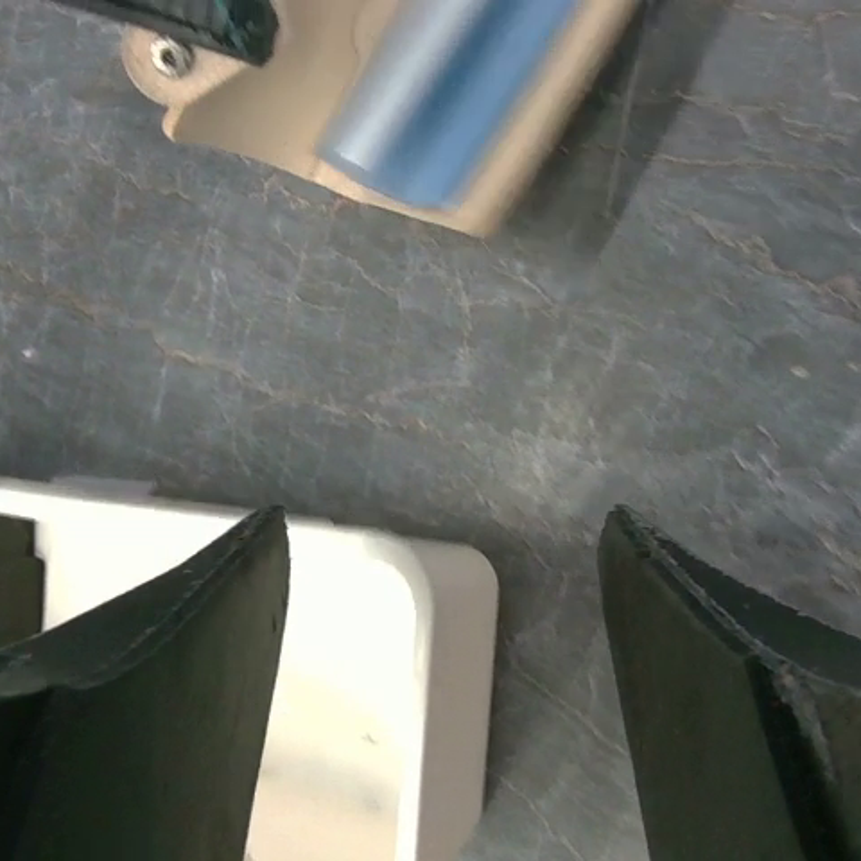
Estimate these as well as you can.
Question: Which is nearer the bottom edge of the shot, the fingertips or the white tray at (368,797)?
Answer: The white tray at (368,797) is closer to the bottom edge than the fingertips.

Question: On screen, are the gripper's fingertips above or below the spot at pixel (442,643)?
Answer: The gripper's fingertips appear above the spot at pixel (442,643) in the frame.

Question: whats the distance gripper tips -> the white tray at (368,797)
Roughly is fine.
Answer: The Euclidean distance from the gripper fingertips to the white tray is 13 centimeters.

